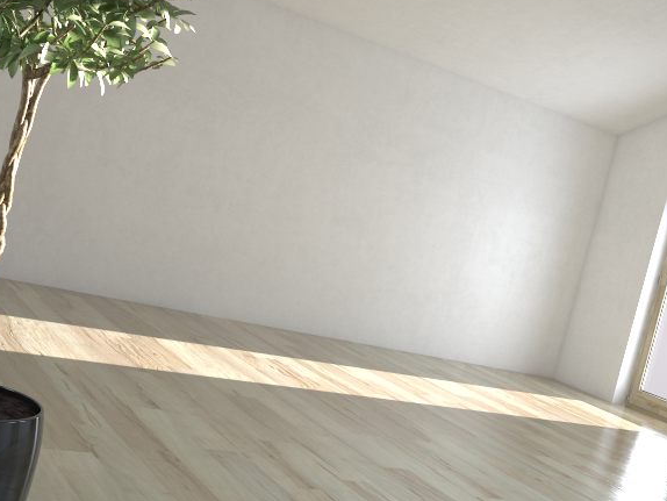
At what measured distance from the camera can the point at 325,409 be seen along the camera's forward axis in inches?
251

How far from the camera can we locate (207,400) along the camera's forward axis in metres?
5.84

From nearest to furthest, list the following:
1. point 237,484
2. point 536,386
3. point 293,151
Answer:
point 237,484
point 293,151
point 536,386

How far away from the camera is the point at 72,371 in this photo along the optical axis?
227 inches

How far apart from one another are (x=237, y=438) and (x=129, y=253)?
4.10m

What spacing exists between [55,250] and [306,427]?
12.2 ft

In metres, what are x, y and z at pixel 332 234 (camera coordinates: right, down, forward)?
(0.00, -0.15, 9.73)

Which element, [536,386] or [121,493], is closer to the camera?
[121,493]

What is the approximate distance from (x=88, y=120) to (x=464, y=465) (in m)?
4.55

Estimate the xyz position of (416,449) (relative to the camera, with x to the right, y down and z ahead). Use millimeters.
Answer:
(471, 1132, 5846)

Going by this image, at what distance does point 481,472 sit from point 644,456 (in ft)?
7.84

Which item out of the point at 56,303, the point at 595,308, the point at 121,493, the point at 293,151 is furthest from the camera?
the point at 595,308

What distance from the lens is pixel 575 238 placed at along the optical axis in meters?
11.0

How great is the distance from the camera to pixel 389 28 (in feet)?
30.6

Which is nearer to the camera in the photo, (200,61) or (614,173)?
(200,61)

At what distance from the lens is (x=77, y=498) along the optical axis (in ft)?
12.3

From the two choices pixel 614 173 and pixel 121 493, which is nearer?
pixel 121 493

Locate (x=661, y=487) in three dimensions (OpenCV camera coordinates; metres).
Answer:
(2.11, 1.54, 6.42)

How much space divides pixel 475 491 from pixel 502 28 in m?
5.13

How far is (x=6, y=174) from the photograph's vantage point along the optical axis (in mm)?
2546

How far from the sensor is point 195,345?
756 centimetres

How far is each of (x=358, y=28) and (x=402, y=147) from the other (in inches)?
47.5

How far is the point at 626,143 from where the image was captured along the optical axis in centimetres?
1089
